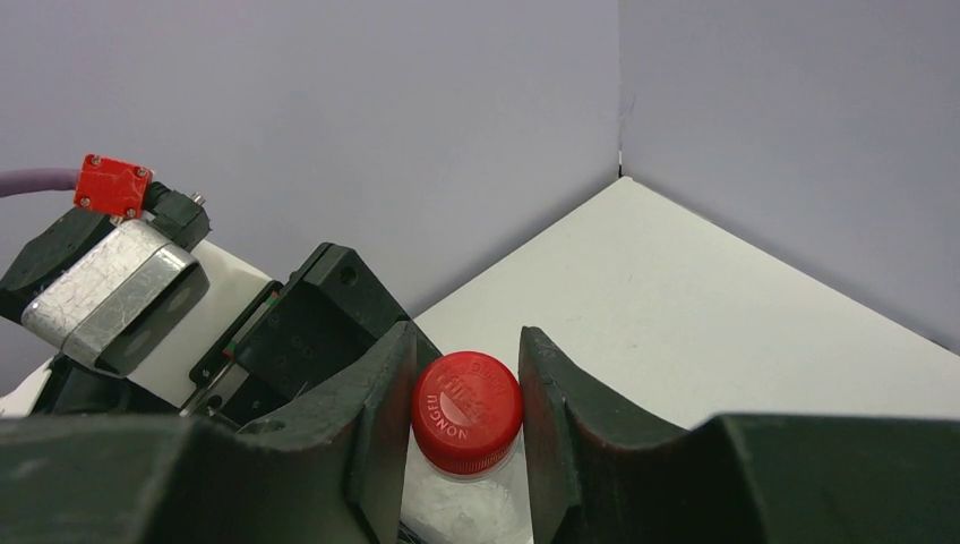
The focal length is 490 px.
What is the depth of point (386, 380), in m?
0.098
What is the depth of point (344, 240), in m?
0.700
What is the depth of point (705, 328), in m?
0.729
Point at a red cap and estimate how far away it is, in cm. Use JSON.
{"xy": [468, 401], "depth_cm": 11.8}
